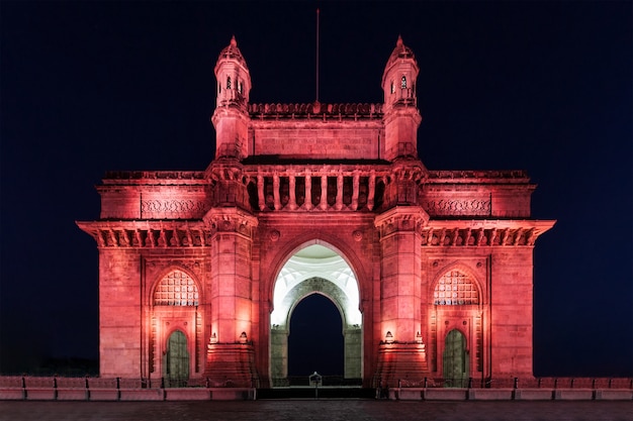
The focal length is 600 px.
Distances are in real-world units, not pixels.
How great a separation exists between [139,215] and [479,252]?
813 inches

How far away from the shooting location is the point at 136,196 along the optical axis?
36.7 metres

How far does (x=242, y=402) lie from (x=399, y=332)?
9379 millimetres

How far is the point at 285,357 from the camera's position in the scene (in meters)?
48.2

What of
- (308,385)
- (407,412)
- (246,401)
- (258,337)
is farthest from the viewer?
(308,385)

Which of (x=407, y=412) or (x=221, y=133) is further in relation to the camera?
(x=221, y=133)

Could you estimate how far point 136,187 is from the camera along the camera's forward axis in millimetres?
36719

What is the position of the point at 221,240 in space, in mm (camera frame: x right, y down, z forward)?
(-5104, 1638, 32406)

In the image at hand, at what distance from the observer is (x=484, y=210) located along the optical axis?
120ft

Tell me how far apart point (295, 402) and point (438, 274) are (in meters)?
12.6

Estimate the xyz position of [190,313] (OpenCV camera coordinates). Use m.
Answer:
(-7.48, 6.13, 35.69)

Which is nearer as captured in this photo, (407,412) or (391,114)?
(407,412)

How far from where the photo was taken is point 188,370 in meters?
37.1

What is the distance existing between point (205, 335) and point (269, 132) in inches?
495

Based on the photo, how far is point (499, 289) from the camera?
1395 inches

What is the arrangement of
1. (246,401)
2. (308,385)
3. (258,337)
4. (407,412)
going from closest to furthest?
(407,412) → (246,401) → (258,337) → (308,385)

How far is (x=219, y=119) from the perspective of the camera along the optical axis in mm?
34344

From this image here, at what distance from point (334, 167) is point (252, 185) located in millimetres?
4964

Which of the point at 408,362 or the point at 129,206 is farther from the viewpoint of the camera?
the point at 129,206

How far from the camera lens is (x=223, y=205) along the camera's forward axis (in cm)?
3244

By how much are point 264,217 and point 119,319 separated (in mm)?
10421

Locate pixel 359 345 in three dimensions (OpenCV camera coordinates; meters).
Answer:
(3.47, 10.95, 48.50)

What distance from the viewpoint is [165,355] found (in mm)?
35688
